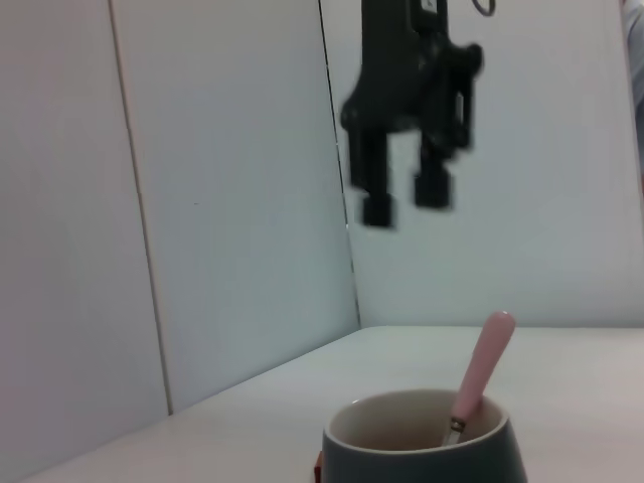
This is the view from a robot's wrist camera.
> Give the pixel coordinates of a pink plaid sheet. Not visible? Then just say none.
none
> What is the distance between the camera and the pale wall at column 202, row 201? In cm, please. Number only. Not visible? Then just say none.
68.2
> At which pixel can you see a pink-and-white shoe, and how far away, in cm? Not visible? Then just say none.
none
